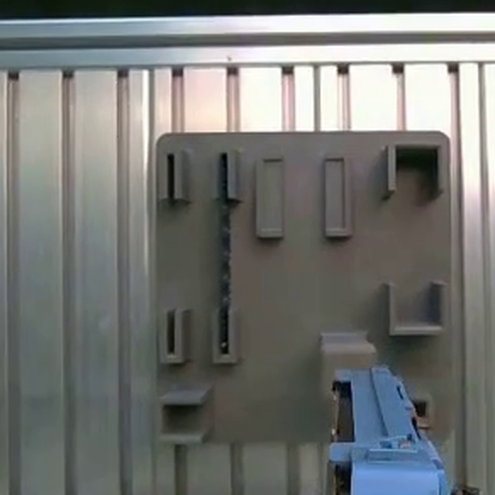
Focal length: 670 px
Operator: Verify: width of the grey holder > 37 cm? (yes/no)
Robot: no
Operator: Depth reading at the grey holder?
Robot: 46.7 cm
